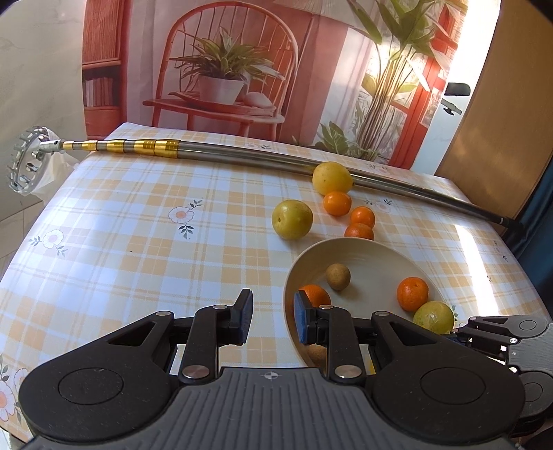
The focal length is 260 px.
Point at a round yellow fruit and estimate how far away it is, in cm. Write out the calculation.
Location: (331, 177)
Opposite edges: (330, 161), (334, 191)
Size in pixels = sqrt((334 - 330)**2 + (191 - 161)**2) = 30 px
True size ~ 4.5 cm
Depth = focal length * true size / size in pixels = 260 * 4.5 / 30 = 39.0 cm
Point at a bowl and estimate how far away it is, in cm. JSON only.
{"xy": [377, 268], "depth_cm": 28.7}
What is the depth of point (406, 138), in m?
0.764
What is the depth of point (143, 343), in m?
0.068
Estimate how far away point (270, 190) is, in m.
0.371
